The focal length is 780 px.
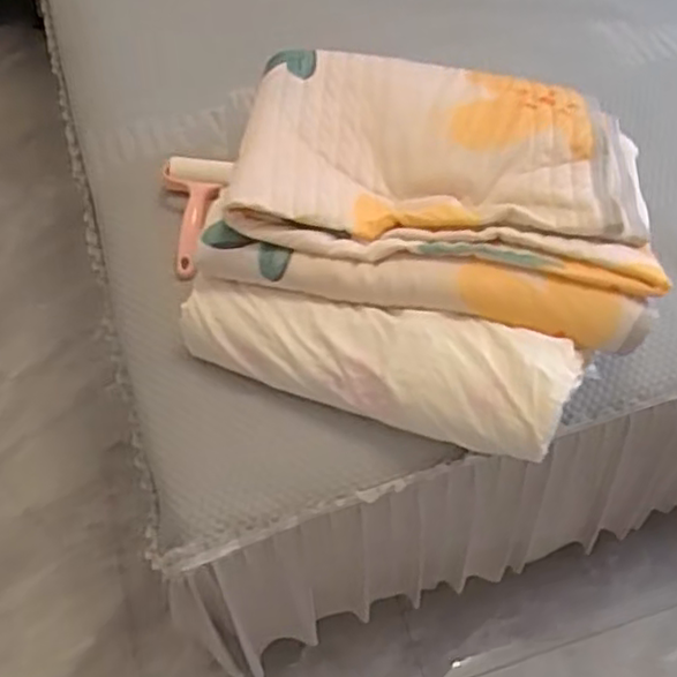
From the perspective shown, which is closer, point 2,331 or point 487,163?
point 487,163

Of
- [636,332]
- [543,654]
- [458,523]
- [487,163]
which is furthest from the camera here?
[543,654]

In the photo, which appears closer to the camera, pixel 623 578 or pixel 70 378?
pixel 623 578

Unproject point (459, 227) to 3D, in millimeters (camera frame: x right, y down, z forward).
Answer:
(126, -115, 807)

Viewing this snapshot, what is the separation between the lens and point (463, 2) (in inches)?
49.15

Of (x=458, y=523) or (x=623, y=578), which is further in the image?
(x=623, y=578)

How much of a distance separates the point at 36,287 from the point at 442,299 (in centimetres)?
102.3

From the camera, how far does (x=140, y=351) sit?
0.965 metres

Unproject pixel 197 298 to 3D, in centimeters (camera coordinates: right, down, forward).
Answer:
(-15.0, -4.2, 84.9)

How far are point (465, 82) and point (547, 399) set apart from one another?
0.414 meters

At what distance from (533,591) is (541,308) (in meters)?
0.640

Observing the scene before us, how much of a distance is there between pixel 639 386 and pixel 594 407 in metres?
0.063

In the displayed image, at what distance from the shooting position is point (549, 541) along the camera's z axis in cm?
107.8

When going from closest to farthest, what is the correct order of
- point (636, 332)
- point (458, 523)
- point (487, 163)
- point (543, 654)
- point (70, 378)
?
1. point (636, 332)
2. point (487, 163)
3. point (458, 523)
4. point (543, 654)
5. point (70, 378)

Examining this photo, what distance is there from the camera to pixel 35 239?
5.271ft

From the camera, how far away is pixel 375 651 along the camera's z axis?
121.1 centimetres

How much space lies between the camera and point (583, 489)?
0.983 m

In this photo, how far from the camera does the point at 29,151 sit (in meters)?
1.668

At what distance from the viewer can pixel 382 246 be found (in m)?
0.806

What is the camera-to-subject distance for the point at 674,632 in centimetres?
119.9

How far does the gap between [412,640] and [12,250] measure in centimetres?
108.2

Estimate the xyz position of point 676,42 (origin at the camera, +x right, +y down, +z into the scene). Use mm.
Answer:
(506, -443, 1154)

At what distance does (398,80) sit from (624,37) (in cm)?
46.4
